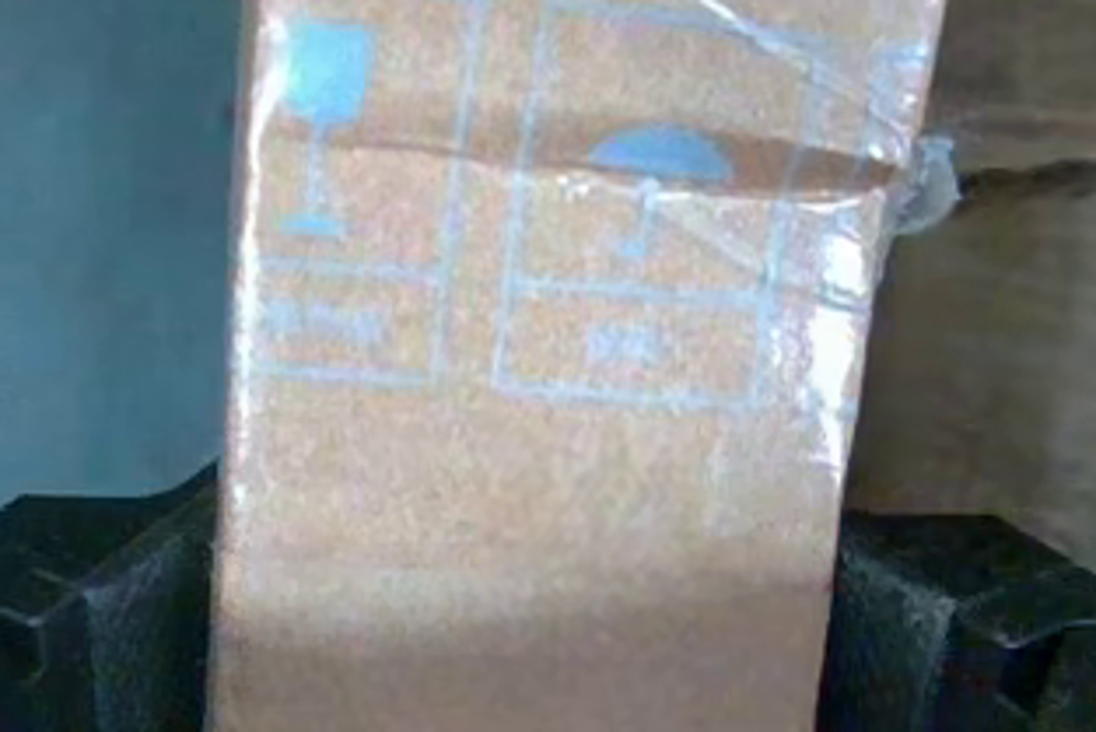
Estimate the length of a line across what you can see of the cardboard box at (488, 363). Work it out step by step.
True size ≈ 5.1 cm
Edge pixels: (233, 350), (859, 384)
Size in pixels = sqrt((859 - 233)^2 + (384 - 350)^2) = 627 px
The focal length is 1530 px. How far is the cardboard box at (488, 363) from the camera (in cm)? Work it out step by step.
Depth = focal length * true size / size in pixels = 1530 * 5.1 / 627 = 12.4 cm
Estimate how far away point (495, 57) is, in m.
0.117
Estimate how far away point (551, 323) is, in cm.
12.2
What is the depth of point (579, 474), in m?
0.124
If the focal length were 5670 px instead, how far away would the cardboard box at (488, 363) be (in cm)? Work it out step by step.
Depth = focal length * true size / size in pixels = 5670 * 5.1 / 627 = 46.1 cm
